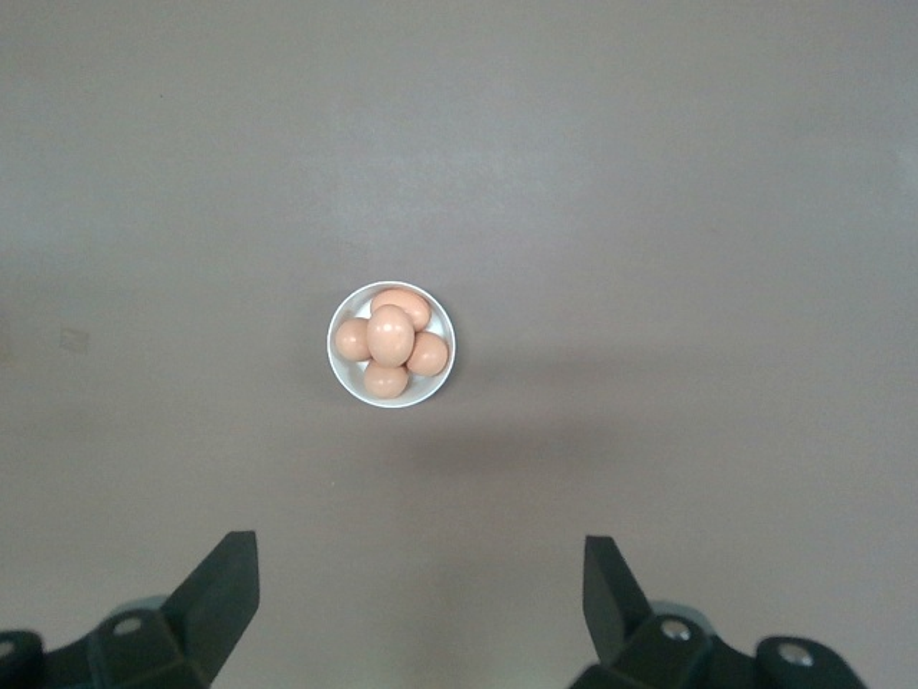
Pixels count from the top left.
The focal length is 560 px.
Is the bowl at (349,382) leftwards compared to the claw?
yes
Give the depth of the bowl relative to the camera. Measure in centimetres. Leave out the unit.
53.1
